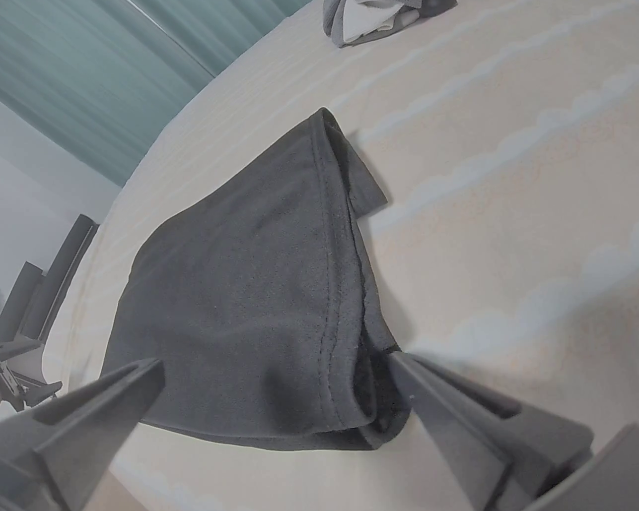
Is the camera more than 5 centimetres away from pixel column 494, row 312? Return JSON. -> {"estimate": true}
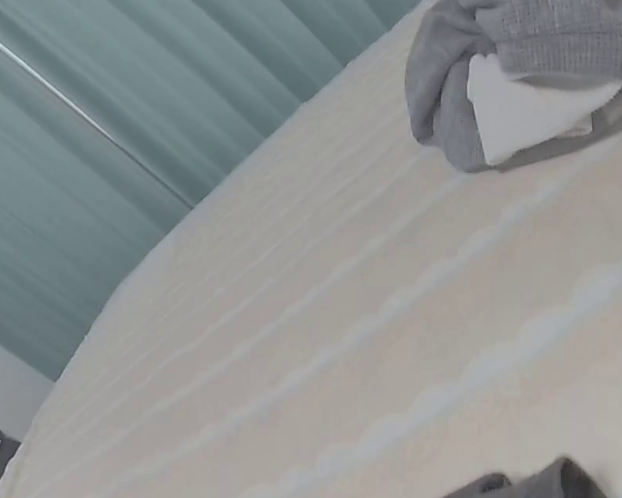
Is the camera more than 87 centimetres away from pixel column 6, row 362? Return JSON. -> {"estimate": true}
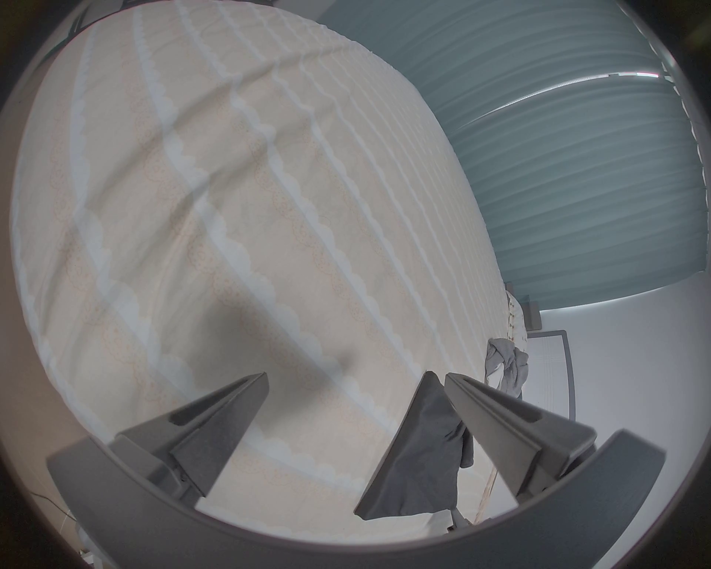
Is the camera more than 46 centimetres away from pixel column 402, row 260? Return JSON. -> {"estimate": false}
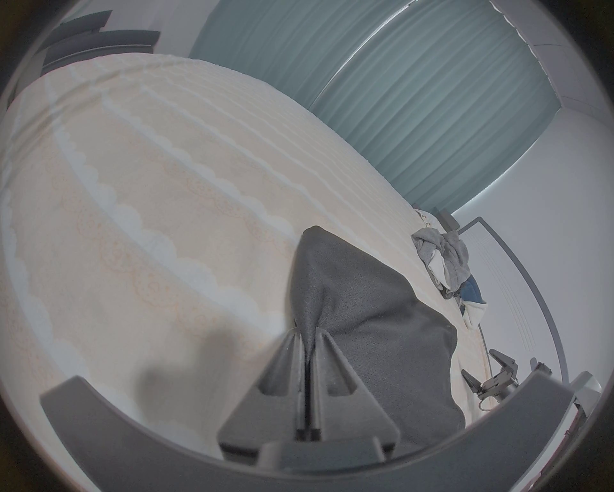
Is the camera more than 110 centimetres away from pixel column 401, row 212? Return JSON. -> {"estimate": false}
